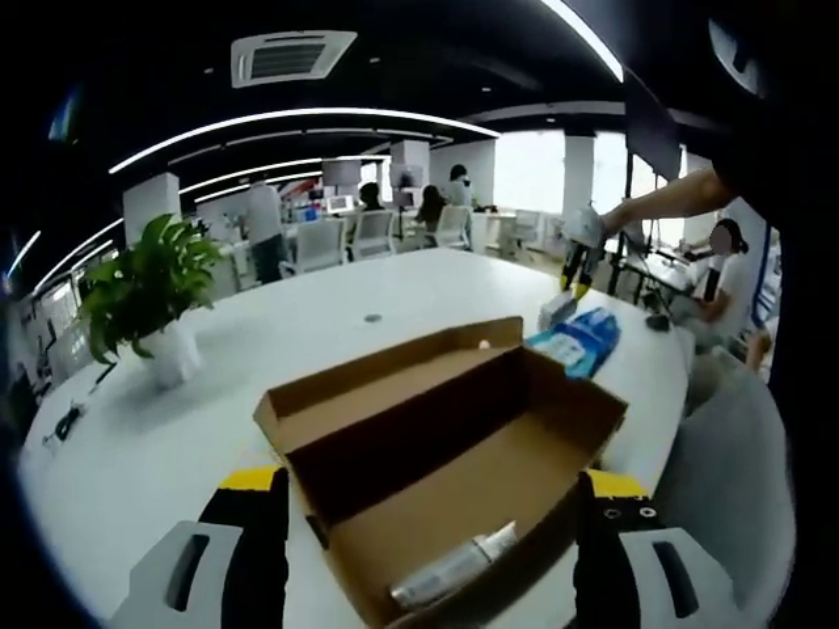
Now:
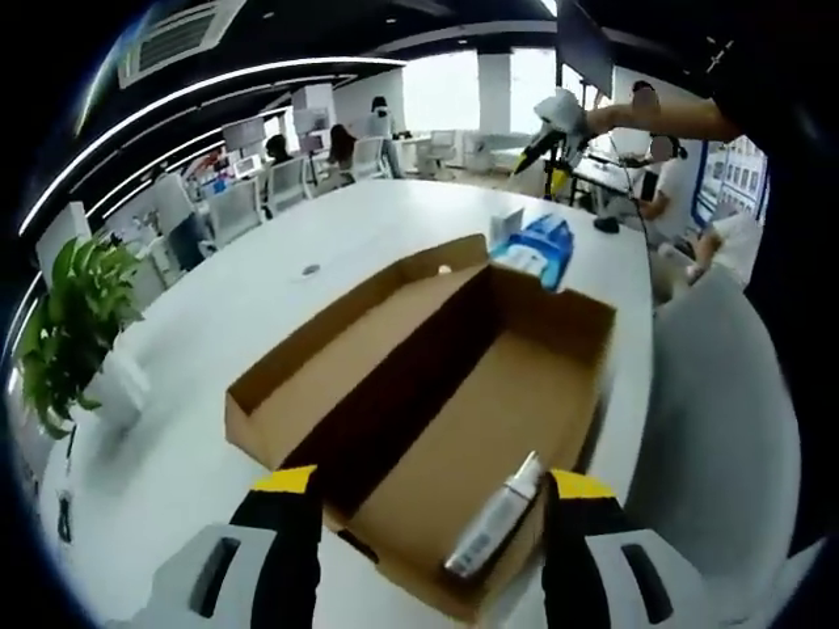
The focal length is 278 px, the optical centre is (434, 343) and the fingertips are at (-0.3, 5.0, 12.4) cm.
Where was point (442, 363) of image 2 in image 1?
[458, 424]
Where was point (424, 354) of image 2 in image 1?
[442, 409]
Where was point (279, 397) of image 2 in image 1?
[309, 413]
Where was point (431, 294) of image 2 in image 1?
[464, 362]
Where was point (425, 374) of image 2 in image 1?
[439, 428]
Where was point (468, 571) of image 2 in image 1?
[408, 603]
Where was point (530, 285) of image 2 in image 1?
[554, 370]
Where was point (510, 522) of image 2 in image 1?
[465, 574]
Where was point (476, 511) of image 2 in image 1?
[441, 555]
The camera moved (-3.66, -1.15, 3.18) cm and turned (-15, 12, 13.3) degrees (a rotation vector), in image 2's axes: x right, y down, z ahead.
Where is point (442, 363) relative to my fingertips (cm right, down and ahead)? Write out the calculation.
Match in image 1: (458, 424)
Lens distortion: small
Without the rotation = (458, 424) rotated by (15, -12, -13.3) degrees = (409, 349)
Disparity in x = 409 - 442 = -33 px
Pixels from centre = 409 - 434 = -25 px
Depth = (focal length * move right - pixels from centre * move ahead) / disparity = (278 * (-3.66) - (-25) * 3.18) / (-33) = (-1017.48 - (-79.5)) / (-33) = -937.98 / (-33) = 28.4 cm
Right of the camera = (x - centre x) * depth / focal length = (442 - 434) * 28.4 / 278 = 0.8 cm
Down from the camera = (y - centre y) * depth / focal length = (363 - 343) * 28.4 / 278 = 2.0 cm
Offset = (right, down, depth) - fingertips = (0.8, 2.0, 28.4) - (-0.3, 5.0, 12.4) = (1.1, -3.0, 16.0) cm
Would the fingertips close on that exact spot? no
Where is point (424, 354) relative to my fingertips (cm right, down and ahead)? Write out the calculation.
Match in image 1: (442, 409)
Lens distortion: small
Without the rotation = (442, 409) rotated by (15, -12, -13.3) degrees = (390, 339)
Disparity in x = 390 - 424 = -34 px
Pixels from centre = 390 - 434 = -44 px
Depth = (focal length * move right - pixels from centre * move ahead) / disparity = (278 * (-3.66) - (-44) * 3.18) / (-34) = (-1017.48 - (-139.92)) / (-34) = -877.56 / (-34) = 25.8 cm
Right of the camera = (x - centre x) * depth / focal length = (424 - 434) * 25.8 / 278 = -0.9 cm
Down from the camera = (y - centre y) * depth / focal length = (354 - 343) * 25.8 / 278 = 1.0 cm
Offset = (right, down, depth) - fingertips = (-0.9, 1.0, 25.8) - (-0.3, 5.0, 12.4) = (-0.6, -4.0, 13.4) cm
Would the fingertips close on that exact spot? no
